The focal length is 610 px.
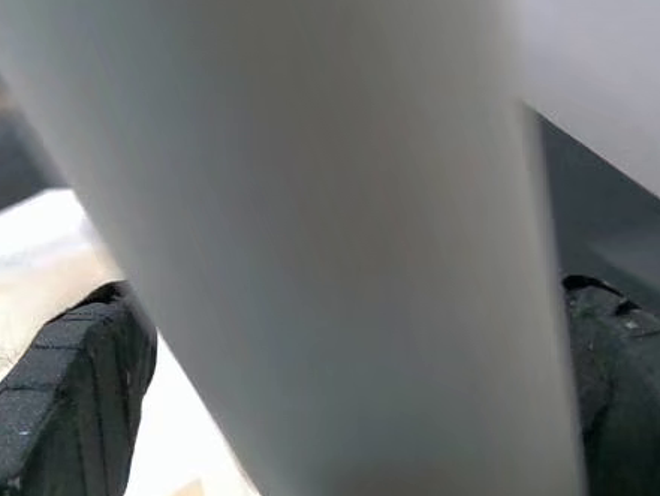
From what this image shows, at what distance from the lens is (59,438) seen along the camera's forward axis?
2.52 inches

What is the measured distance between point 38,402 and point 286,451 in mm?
28

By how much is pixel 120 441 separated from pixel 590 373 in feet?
0.20

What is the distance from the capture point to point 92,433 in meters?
0.07

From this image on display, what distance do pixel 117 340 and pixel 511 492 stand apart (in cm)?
5.1

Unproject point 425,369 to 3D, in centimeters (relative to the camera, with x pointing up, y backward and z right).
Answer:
(-1.2, -6.1, 0.9)

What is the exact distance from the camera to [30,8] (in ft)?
0.17

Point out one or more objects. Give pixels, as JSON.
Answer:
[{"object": "leg", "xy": [297, 213]}]

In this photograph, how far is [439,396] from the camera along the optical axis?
0.203 ft

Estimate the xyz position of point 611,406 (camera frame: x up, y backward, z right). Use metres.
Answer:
(-0.018, -0.073, 0.032)

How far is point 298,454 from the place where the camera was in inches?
2.58

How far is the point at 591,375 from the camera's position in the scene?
0.08 meters

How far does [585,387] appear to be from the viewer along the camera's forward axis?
0.08 m

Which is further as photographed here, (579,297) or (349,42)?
(579,297)

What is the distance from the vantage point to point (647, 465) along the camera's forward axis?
6.8 centimetres

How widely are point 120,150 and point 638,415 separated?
62mm
